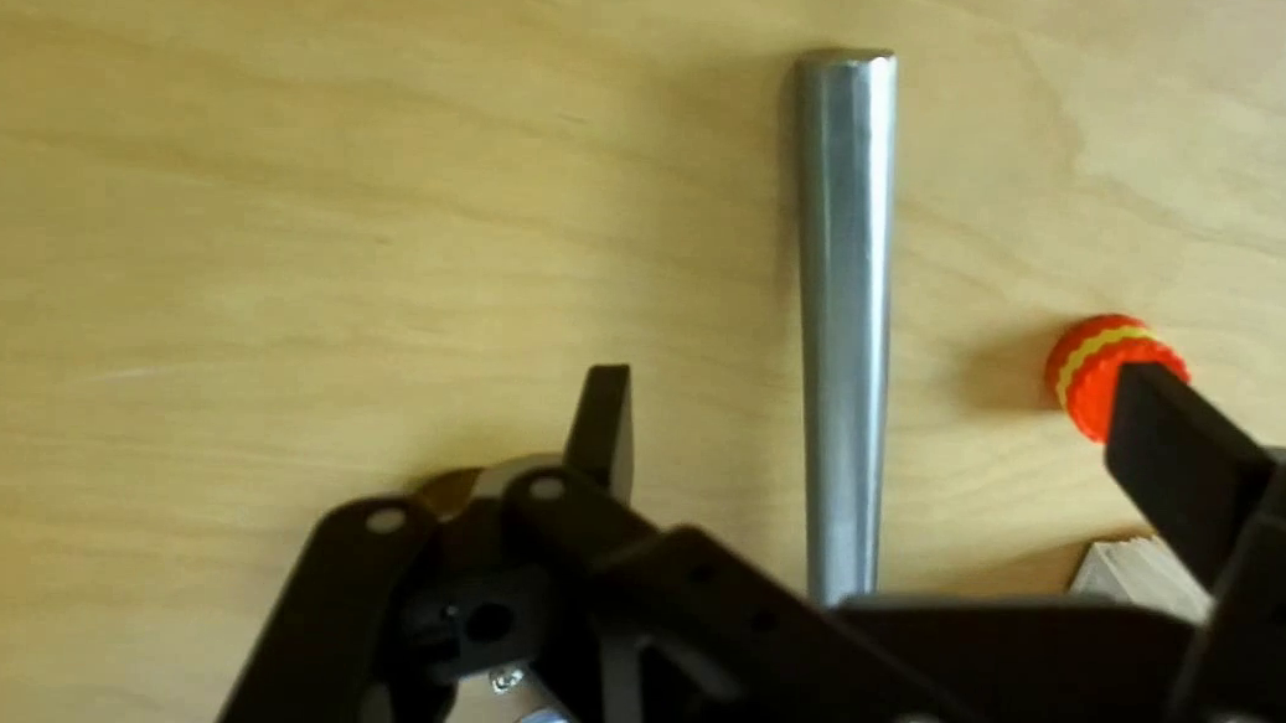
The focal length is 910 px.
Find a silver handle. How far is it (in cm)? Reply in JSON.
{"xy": [846, 76], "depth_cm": 18.9}
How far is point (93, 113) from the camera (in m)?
0.194
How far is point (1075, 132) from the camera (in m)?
0.220
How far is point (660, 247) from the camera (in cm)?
22.2
